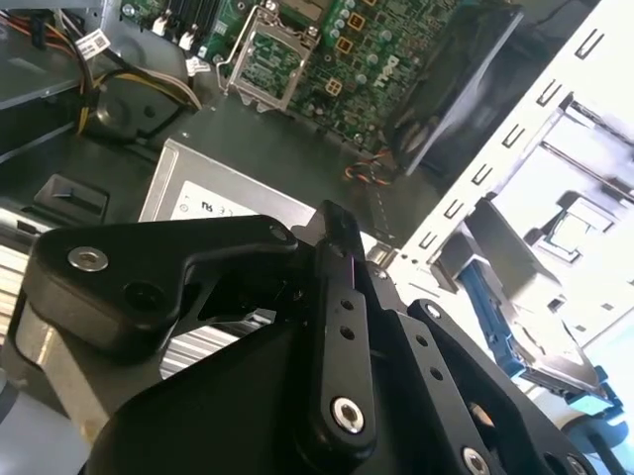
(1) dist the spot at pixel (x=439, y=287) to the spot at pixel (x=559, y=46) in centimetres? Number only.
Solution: 17.5
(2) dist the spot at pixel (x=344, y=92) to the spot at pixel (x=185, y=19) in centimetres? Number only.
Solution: 13.3
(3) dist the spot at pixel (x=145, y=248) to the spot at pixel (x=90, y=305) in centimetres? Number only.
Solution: 2.0
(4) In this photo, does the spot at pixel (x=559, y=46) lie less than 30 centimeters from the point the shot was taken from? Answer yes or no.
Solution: Yes
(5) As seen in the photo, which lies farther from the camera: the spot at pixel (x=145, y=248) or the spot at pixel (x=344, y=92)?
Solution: spot at pixel (x=344, y=92)
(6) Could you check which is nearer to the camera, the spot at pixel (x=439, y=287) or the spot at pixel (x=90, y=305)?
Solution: spot at pixel (x=90, y=305)
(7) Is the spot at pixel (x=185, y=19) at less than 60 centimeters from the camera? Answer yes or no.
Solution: Yes
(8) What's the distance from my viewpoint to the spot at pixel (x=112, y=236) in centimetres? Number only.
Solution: 8.0
